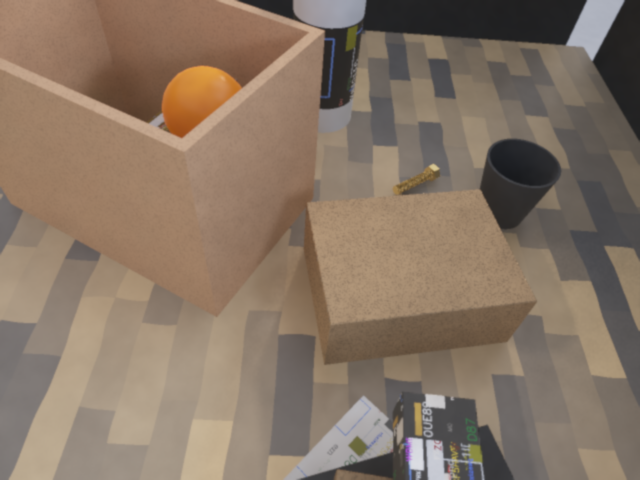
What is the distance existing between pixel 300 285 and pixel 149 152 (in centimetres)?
23.5

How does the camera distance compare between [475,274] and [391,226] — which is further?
[391,226]

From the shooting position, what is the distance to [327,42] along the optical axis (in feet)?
1.968

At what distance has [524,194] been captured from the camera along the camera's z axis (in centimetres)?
54.6

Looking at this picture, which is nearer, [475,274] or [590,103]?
[475,274]

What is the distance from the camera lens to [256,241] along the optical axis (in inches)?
20.31

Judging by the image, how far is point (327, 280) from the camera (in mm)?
448

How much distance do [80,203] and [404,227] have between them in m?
0.320

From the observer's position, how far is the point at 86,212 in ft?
1.613

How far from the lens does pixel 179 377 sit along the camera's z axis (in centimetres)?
46.4

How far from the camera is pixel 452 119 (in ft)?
2.441

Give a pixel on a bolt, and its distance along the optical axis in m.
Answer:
(418, 179), 0.636 m

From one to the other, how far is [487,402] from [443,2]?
773 mm

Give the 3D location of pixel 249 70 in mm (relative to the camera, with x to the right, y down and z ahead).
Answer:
(-74, -177, 516)

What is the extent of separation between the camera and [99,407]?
442 millimetres

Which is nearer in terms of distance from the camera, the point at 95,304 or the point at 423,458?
the point at 423,458

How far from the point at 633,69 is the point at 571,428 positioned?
649 mm

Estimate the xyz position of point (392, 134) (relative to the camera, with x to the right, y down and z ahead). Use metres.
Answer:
(0.105, -0.152, 0.713)
